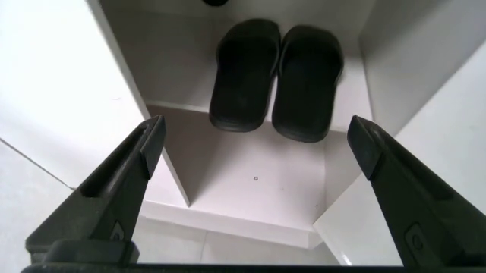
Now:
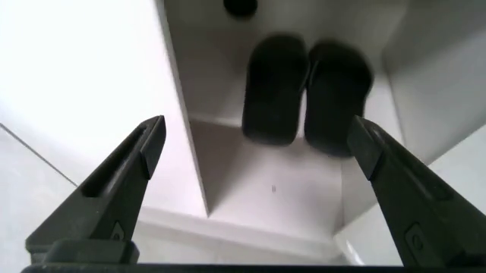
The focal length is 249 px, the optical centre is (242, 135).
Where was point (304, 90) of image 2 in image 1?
[276, 75]
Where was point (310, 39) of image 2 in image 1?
[286, 24]
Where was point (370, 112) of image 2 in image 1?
[344, 97]
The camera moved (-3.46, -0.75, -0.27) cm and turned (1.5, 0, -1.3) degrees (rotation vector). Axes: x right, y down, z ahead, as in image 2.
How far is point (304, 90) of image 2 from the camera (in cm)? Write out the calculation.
In image 1: (276, 75)
Lens distortion: small
Without the rotation = (276, 75) rotated by (-1.5, 0, 1.3) degrees = (277, 83)
Parallax in x = 277 − 304 = -27 px
Pixels from centre = 277 − 242 = 35 px
Depth = (focal length × move right − pixels from centre × move ahead) ÷ parallax = (249 × (-3.46) − 35 × (-0.27)) ÷ (-27) = (-861.54 − (-9.45)) ÷ (-27) = -852.09 ÷ (-27) = 31.6 cm
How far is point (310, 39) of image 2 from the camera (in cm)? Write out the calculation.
In image 1: (286, 24)
Lens distortion: small
Without the rotation = (286, 24) rotated by (-1.5, 0, 1.3) degrees = (288, 33)
Parallax in x = 288 − 310 = -22 px
Pixels from centre = 288 − 242 = 46 px
Depth = (focal length × move right − pixels from centre × move ahead) ÷ parallax = (249 × (-3.46) − 46 × (-0.27)) ÷ (-22) = (-861.54 − (-12.42)) ÷ (-22) = -849.12 ÷ (-22) = 38.6 cm
